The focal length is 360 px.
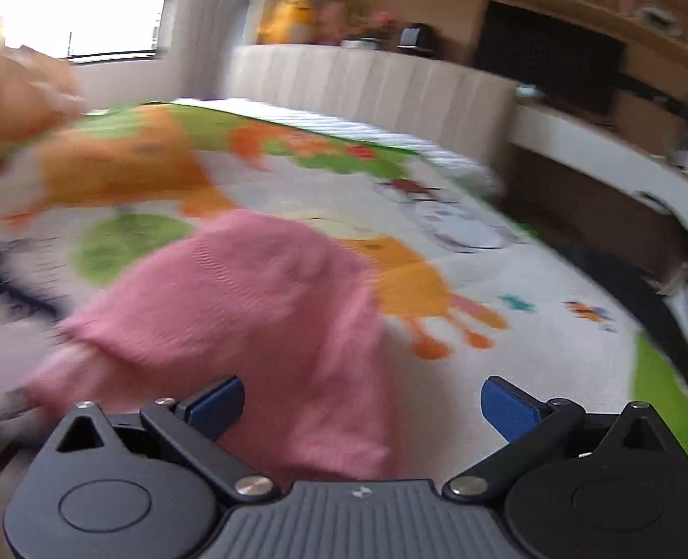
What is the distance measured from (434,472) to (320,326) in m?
0.10

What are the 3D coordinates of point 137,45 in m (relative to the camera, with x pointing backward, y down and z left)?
(-1.962, -1.733, 1.521)

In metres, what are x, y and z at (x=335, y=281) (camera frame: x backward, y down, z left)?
(-0.216, 0.001, 0.005)

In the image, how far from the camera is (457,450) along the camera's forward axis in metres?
0.19

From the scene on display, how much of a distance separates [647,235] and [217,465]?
191.3 centimetres

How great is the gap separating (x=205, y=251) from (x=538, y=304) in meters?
0.35

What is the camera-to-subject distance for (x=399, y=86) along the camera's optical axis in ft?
4.30

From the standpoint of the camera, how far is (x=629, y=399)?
23.7 centimetres

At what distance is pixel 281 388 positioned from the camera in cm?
16.6

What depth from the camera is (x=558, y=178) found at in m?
1.49

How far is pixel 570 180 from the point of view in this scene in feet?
4.77

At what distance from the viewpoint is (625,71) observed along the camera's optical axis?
1.10m

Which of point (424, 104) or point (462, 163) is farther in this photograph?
point (424, 104)

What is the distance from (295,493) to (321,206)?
0.46 metres

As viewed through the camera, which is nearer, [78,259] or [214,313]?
[214,313]

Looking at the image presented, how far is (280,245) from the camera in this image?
0.738ft

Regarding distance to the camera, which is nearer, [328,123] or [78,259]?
[78,259]
